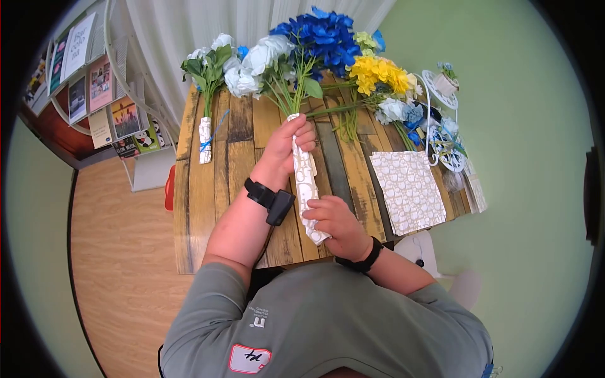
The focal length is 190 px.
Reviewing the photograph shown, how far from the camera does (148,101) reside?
0.656 meters

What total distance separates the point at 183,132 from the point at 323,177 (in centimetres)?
46.5

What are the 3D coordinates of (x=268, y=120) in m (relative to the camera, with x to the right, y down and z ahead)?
(-0.109, -0.241, 0.582)

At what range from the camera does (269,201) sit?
0.372 m

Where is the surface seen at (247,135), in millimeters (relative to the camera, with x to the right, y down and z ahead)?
(-166, -181, 546)

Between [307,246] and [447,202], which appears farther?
[447,202]

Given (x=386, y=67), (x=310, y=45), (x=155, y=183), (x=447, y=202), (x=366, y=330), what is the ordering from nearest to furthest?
(x=366, y=330), (x=310, y=45), (x=386, y=67), (x=447, y=202), (x=155, y=183)

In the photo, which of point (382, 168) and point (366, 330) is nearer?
point (366, 330)

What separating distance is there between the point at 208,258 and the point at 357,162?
0.487 metres

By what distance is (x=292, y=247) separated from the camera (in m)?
0.473

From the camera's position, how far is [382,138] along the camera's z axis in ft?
2.080

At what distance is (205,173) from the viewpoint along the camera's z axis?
0.486 metres

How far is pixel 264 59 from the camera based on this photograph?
1.104 feet

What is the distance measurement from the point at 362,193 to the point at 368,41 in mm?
599

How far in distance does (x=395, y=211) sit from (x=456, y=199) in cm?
36.8

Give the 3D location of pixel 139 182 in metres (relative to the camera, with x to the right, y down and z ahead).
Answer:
(-1.190, -0.095, 1.038)

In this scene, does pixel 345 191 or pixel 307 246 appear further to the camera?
pixel 345 191

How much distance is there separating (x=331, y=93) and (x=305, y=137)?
1.359ft

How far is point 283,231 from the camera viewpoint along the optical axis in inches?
18.89

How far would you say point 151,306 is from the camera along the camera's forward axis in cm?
88.9

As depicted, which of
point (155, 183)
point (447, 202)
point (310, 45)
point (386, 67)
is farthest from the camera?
point (155, 183)

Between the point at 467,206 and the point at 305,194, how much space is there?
0.770 m

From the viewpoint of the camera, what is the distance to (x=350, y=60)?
0.348 meters
